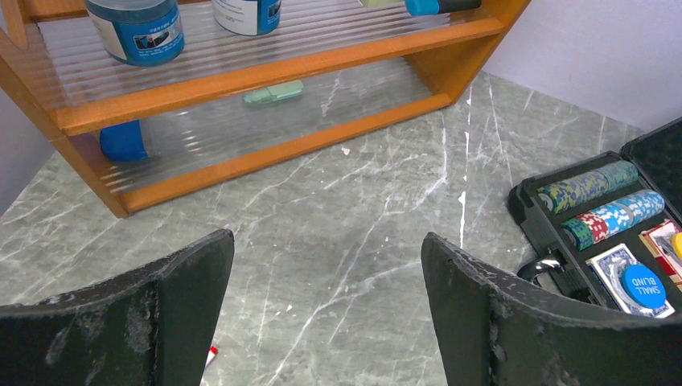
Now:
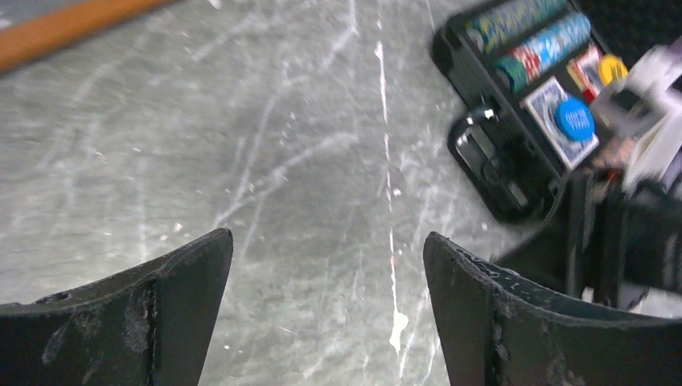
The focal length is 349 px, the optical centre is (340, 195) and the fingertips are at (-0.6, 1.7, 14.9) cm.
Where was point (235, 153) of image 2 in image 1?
[339, 260]
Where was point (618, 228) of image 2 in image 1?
out of view
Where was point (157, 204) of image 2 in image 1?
[279, 287]
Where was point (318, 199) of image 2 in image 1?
[395, 309]
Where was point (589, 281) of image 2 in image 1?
out of view
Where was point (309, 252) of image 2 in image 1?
[381, 352]
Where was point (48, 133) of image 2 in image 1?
[226, 224]
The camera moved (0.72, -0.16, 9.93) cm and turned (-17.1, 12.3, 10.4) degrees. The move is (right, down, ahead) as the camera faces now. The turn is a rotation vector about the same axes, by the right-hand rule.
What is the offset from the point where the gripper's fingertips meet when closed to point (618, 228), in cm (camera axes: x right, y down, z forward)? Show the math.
Match in image 1: out of view, so can't triangulate
Estimated depth ≈ 20.6 cm
Right of the camera ≈ 16.7 cm
Down from the camera ≈ 2.0 cm
From the fingertips = (right, down, depth) - fingertips = (16.7, 2.0, 20.6) - (-0.6, 1.7, 14.9) = (17.3, 0.3, 5.7) cm
Between the fingers? no
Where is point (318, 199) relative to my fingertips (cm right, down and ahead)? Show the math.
Match in image 1: (395, 309)
Lens distortion: small, but there's too little parallax to triangulate reliably
Estimated depth ≈ 32.4 cm
Right of the camera = (x - centre x) · depth / focal length = (318 - 340) · 32.4 / 349 = -2.0 cm
Down from the camera = (y - centre y) · depth / focal length = (199 - 195) · 32.4 / 349 = 0.4 cm
From the fingertips = (right, down, depth) - fingertips = (-2.0, 0.4, 32.4) - (-0.6, 1.7, 14.9) = (-1.4, -1.3, 17.5) cm
Between the fingers? no
